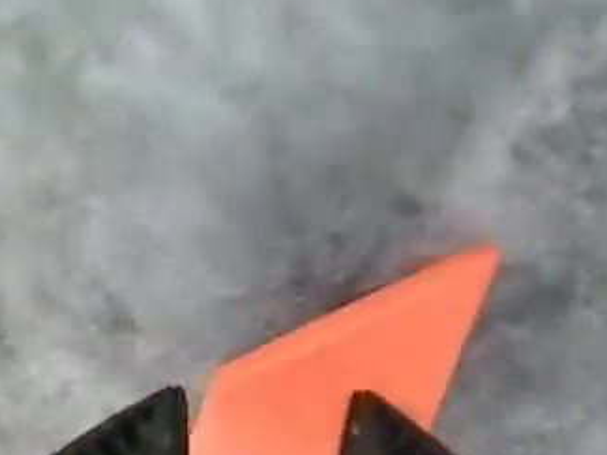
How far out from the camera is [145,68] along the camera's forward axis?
130 mm

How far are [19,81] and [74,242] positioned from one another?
26mm

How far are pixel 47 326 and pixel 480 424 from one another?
0.07 metres

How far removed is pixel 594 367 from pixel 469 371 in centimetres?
2.0

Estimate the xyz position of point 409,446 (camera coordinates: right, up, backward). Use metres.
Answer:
(0.014, -0.030, -0.117)

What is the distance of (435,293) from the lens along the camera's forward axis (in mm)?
133

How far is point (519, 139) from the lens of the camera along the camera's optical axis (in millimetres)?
136

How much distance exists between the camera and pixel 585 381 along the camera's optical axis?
0.14 metres

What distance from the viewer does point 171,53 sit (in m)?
0.13

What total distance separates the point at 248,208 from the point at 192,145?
0.044 ft

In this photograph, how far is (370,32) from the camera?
131 mm

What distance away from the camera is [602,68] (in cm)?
13.4

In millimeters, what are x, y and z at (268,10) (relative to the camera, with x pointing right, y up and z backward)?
(-5, 32, -130)

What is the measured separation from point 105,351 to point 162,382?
0.036ft

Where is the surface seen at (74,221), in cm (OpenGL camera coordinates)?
(-3.7, 0.1, -13.4)

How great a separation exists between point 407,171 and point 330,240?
0.02m

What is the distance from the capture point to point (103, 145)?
5.20 inches

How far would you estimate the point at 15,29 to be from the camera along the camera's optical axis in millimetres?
128
